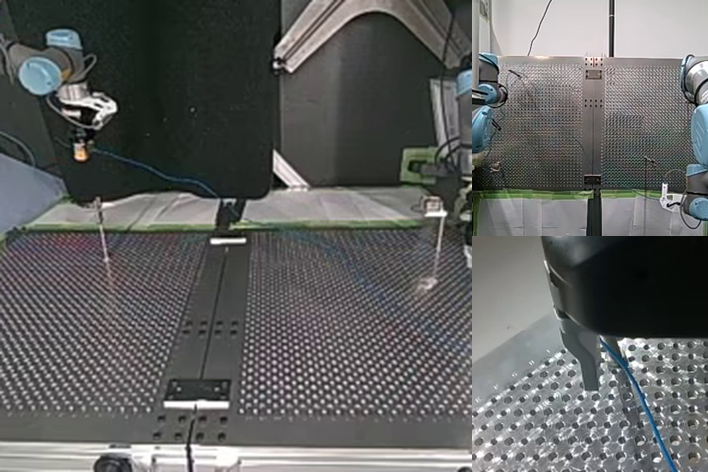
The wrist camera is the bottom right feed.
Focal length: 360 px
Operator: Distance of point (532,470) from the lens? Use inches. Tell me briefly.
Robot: From where the picture was taken, point (532,470) is about 11.7in away.
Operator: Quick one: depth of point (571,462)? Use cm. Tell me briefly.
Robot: The camera is separated from point (571,462) by 29.1cm.
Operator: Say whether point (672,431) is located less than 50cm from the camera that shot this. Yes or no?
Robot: Yes.
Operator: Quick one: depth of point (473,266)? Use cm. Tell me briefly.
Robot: From the lens, point (473,266) is about 186.4cm away.
